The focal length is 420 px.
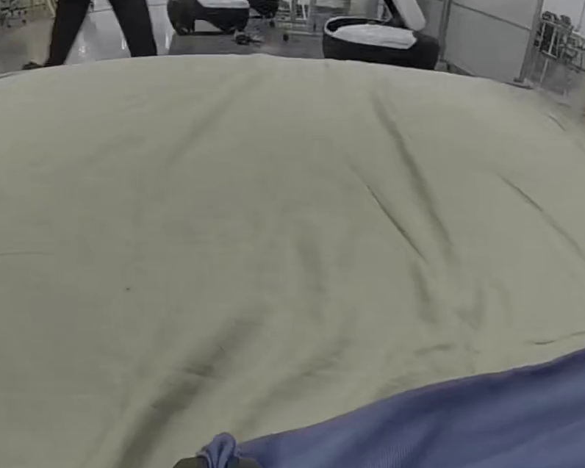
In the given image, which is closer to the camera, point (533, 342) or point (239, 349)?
point (239, 349)

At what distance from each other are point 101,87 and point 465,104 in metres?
0.647

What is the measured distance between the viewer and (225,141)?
45.0 cm

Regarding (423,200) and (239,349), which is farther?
(423,200)

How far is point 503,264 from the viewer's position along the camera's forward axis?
32.7 cm

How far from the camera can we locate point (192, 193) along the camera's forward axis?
0.354m

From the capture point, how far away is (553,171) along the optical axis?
0.535 metres

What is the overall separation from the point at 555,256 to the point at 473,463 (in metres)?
0.261

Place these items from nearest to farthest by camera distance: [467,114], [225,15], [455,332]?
[455,332] < [467,114] < [225,15]

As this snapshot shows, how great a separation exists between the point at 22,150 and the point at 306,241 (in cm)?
35.1

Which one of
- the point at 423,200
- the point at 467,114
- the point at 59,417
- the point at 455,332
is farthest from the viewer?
the point at 467,114

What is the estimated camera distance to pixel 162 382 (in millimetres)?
197

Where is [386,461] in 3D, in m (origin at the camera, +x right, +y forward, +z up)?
(0.043, 0.157, -0.093)

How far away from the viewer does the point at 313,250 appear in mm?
306

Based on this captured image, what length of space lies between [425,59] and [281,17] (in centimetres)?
268.0

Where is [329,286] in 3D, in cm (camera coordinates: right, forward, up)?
(2.5, 27.6, -3.4)

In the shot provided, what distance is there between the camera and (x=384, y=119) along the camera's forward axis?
0.579 m

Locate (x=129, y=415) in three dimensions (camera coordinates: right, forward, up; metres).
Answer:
(-0.077, 0.178, -0.088)

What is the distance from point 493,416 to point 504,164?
41.3 cm

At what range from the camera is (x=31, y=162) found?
388mm

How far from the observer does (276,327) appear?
0.240 m

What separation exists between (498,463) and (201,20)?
12.678ft

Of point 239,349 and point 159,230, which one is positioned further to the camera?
point 159,230
